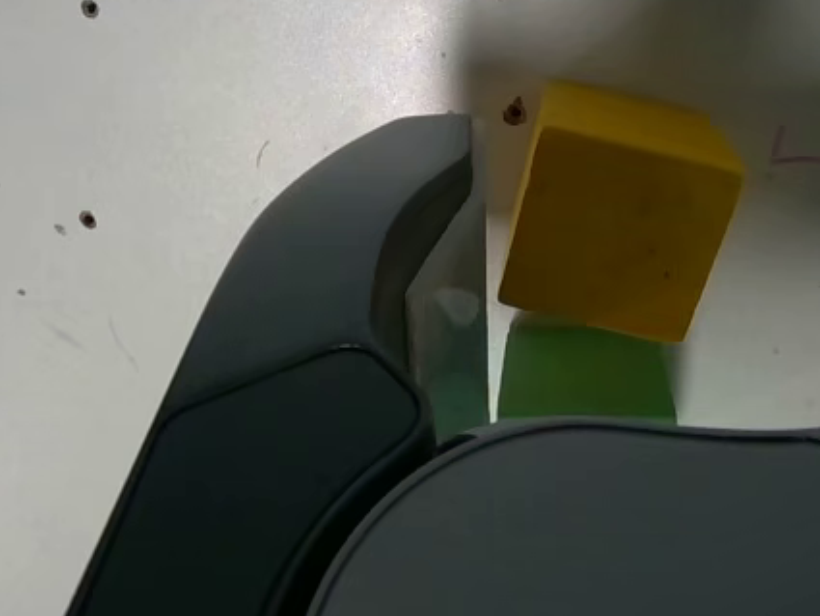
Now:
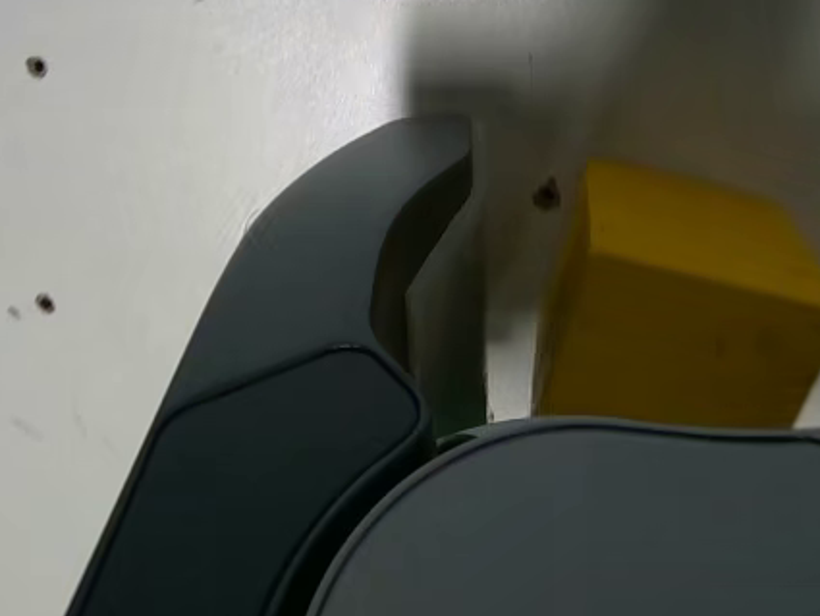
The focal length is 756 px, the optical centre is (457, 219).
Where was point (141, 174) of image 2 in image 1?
[174, 101]
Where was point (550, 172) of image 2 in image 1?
[517, 93]
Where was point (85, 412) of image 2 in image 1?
[118, 320]
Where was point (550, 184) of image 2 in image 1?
[517, 102]
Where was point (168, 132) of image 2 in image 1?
[198, 63]
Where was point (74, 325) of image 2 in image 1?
[113, 242]
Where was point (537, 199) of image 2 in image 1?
[506, 116]
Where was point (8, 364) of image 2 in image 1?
[52, 277]
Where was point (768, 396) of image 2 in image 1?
[686, 250]
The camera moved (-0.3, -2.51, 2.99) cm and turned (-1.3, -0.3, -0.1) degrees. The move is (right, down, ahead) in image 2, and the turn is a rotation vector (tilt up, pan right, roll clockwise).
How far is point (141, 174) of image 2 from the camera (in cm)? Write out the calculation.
Match in image 1: (174, 101)
Lens distortion: small
Corrected for the turn = (174, 101) rotated by (1.3, 0.3, 0.1) degrees = (178, 83)
Shift in y = 83 - 174 = -91 px
Pixels from centre = 83 - 219 = -136 px
Depth = (focal length · move down - pixels from centre · move ahead) / shift = (756 · (-2.51) - (-136) · 2.99) / (-91) = (-1897.56 - (-406.64)) / (-91) = -1490.92 / (-91) = 16.4 cm
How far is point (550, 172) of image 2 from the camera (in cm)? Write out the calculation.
Match in image 1: (517, 93)
Lens distortion: small
Corrected for the turn = (517, 93) rotated by (1.3, 0.3, 0.1) degrees = (521, 75)
Shift in y = 75 - 172 = -97 px
Pixels from centre = 75 - 219 = -144 px
Depth = (focal length · move down - pixels from centre · move ahead) / shift = (756 · (-2.51) - (-144) · 2.99) / (-97) = (-1897.56 - (-430.56)) / (-97) = -1467 / (-97) = 15.1 cm
